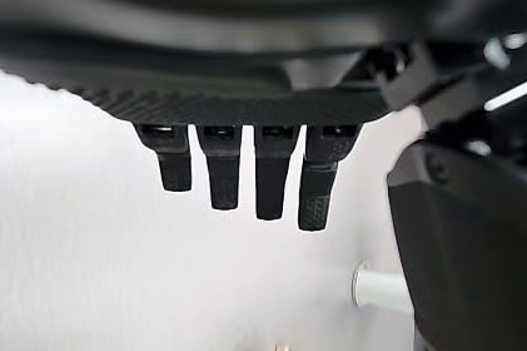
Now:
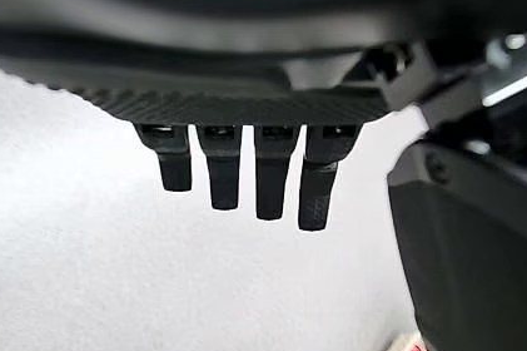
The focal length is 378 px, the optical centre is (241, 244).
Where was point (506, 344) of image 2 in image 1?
on the gripper
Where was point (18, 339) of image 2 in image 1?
out of view
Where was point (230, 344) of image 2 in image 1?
[55, 328]
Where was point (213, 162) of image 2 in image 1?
on the gripper
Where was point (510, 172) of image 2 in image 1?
on the gripper
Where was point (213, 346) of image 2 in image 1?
[32, 326]
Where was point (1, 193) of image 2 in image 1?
out of view
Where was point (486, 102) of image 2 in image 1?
on the gripper
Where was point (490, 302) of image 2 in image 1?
on the gripper
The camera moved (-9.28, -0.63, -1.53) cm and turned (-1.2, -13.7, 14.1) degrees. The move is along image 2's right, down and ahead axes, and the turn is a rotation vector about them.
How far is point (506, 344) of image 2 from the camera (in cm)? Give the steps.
Match in image 1: it moves with the camera, so can't triangulate
Depth ≈ 7.5 cm
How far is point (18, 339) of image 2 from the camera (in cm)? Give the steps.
Match in image 1: out of view, so can't triangulate
Depth ≈ 49.8 cm
